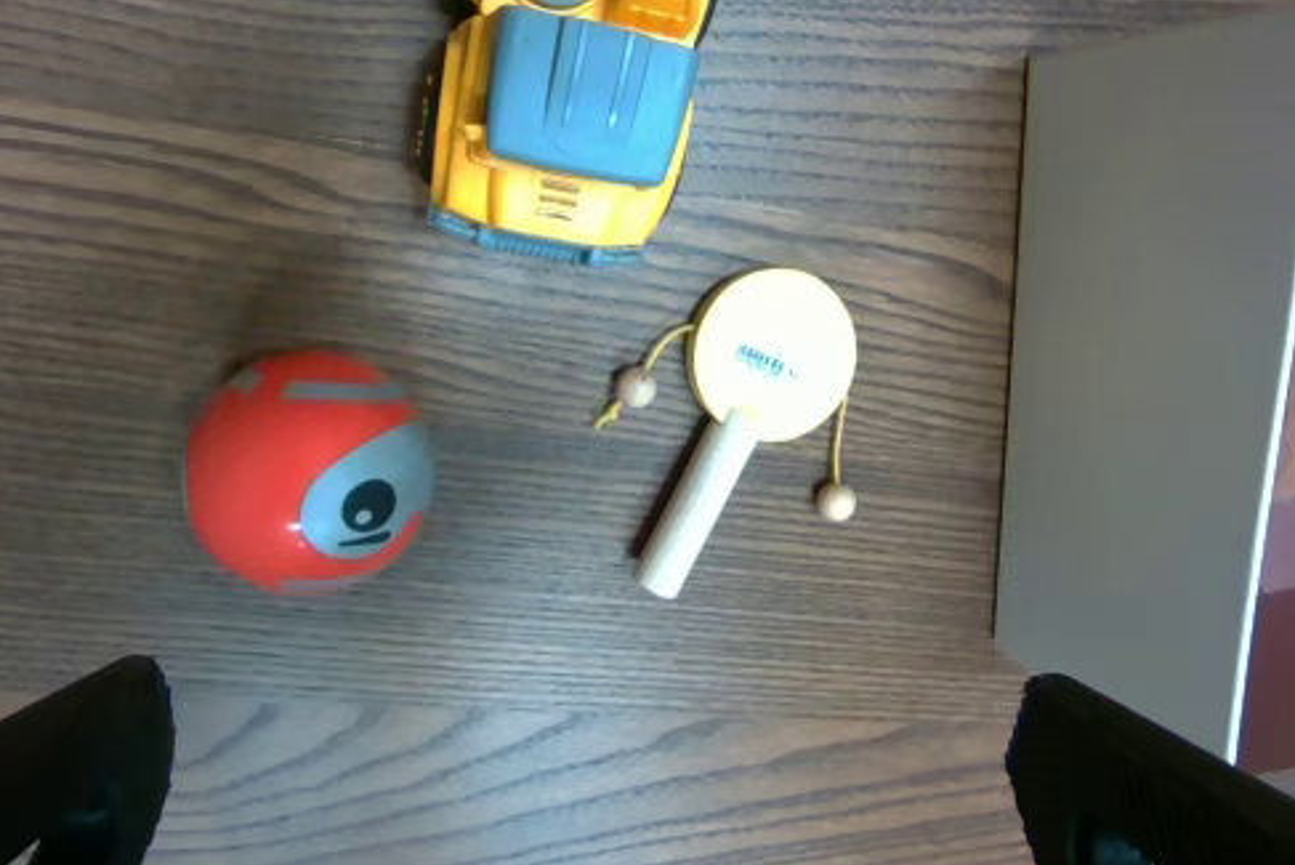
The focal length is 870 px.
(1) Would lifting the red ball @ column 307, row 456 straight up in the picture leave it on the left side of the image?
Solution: yes
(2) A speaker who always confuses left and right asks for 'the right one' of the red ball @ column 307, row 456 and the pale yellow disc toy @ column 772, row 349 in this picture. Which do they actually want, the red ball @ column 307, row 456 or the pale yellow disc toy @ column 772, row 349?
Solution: the red ball
